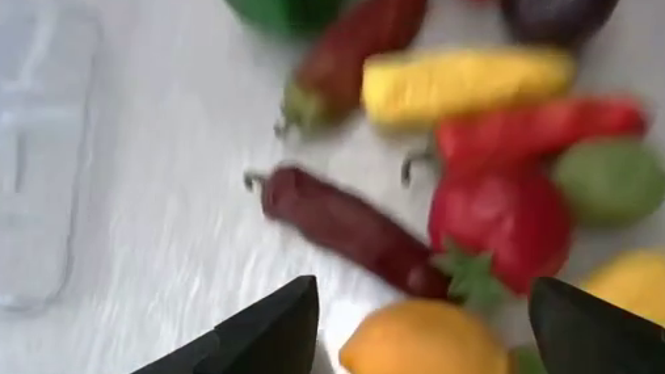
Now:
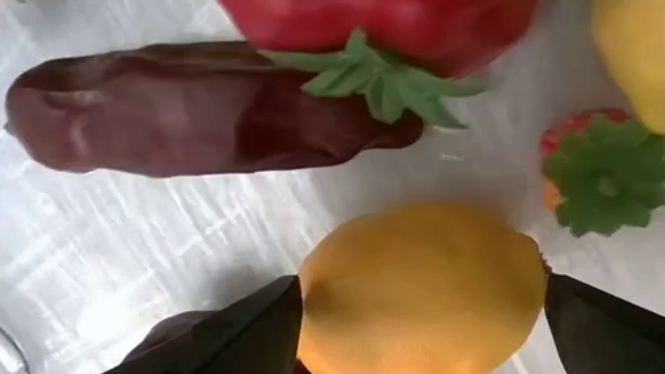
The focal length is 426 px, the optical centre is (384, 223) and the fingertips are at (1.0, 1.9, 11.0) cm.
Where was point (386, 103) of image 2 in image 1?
[461, 285]
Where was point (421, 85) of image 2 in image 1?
[490, 288]
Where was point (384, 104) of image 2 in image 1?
[460, 286]
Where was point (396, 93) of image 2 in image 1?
[470, 284]
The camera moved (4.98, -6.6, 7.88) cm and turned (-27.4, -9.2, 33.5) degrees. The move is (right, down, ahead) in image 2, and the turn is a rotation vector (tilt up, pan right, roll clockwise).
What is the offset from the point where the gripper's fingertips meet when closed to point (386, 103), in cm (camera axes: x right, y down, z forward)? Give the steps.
Match in image 1: (461, 285)
Lens distortion: small
Corrected for the turn = (461, 285) rotated by (27.4, 9.2, -33.5) degrees = (501, 2)
Shift in x = 501 − 386 = 115 px
Pixels from centre = 501 − 384 = 117 px
Depth = (focal length × move right − pixels from centre × move ahead) ÷ shift = (426 × 4.98 − 117 × 7.88) ÷ 115 = (2121.48 − 921.96) ÷ 115 = 1199.52 ÷ 115 = 10.4 cm
Right of the camera = (x − centre x) × depth ÷ focal length = (386 − 384) × 10.4 ÷ 426 = 0.0 cm
Down from the camera = (y − centre y) × depth ÷ focal length = (103 − 223) × 10.4 ÷ 426 = -2.9 cm
From the fingertips = (right, down, depth) − fingertips = (0.0, -2.9, 10.4) − (1.0, 1.9, 11.0) = (-1.0, -4.8, -0.6) cm
Between the fingers? no
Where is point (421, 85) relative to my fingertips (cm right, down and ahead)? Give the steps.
Match in image 1: (490, 288)
Lens distortion: small
Corrected for the turn = (490, 288) rotated by (27.4, 9.2, -33.5) degrees = (533, -16)
Shift in x = 533 − 421 = 112 px
Pixels from centre = 533 − 384 = 149 px
Depth = (focal length × move right − pixels from centre × move ahead) ÷ shift = (426 × 4.98 − 149 × 7.88) ÷ 112 = (2121.48 − 1174.12) ÷ 112 = 947.36 ÷ 112 = 8.5 cm
Right of the camera = (x − centre x) × depth ÷ focal length = (421 − 384) × 8.5 ÷ 426 = 0.7 cm
Down from the camera = (y − centre y) × depth ÷ focal length = (85 − 223) × 8.5 ÷ 426 = -2.8 cm
From the fingertips = (right, down, depth) − fingertips = (0.7, -2.8, 8.5) − (1.0, 1.9, 11.0) = (-0.3, -4.7, -2.5) cm
Between the fingers? no
